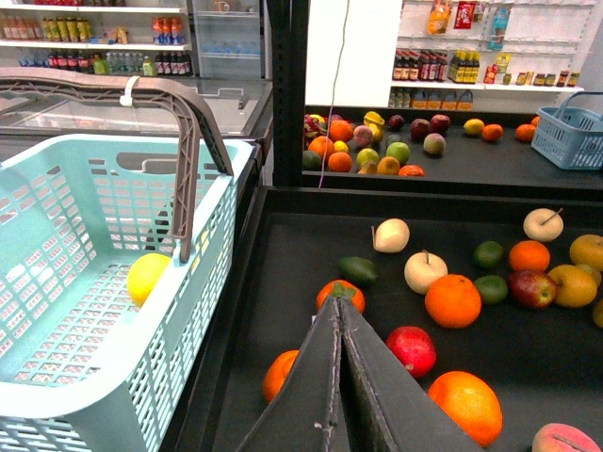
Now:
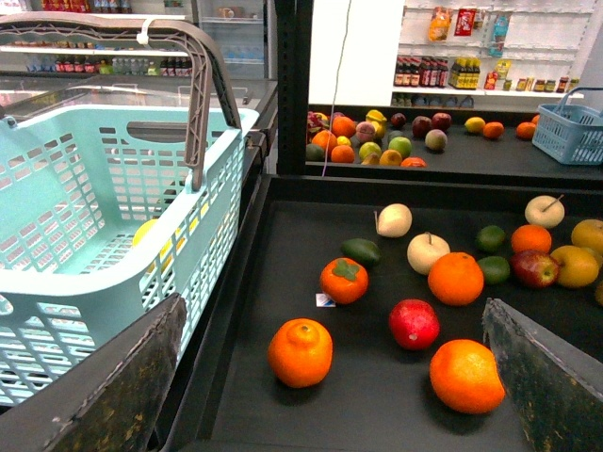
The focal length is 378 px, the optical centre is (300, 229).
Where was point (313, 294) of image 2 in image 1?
[309, 316]
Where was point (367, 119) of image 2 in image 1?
[365, 121]
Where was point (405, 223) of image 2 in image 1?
[402, 239]
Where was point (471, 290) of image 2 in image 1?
[468, 313]
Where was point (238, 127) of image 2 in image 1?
[230, 174]
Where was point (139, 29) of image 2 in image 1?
[123, 90]
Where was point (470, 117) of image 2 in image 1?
[469, 118]
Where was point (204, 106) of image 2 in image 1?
[192, 174]
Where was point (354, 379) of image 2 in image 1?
hidden
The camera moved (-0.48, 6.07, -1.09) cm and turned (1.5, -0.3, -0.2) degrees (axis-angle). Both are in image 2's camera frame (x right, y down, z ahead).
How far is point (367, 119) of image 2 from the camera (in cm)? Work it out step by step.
Same point in image 1: (365, 121)
Lens distortion: small
Without the rotation = (365, 121) rotated by (-1.5, 0.3, 0.2) degrees = (367, 132)
Parallax in y = 132 - 119 = 13 px
Pixels from centre = 132 - 229 = -97 px
Depth = (focal length * move down - pixels from centre * move ahead) / parallax = (378 * 6.07 - (-97) * (-1.09)) / 13 = (2294.46 - 105.73) / 13 = 2188.73 / 13 = 168.4 cm
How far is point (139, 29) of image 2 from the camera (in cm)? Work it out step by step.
Same point in image 1: (123, 90)
Lens distortion: small
Without the rotation = (123, 90) rotated by (-1.5, 0.3, 0.2) degrees = (127, 101)
Parallax in y = 101 - 29 = 72 px
Pixels from centre = 101 - 229 = -128 px
Depth = (focal length * move down - pixels from centre * move ahead) / parallax = (378 * 6.07 - (-128) * (-1.09)) / 72 = (2294.46 - 139.52) / 72 = 2154.94 / 72 = 29.9 cm
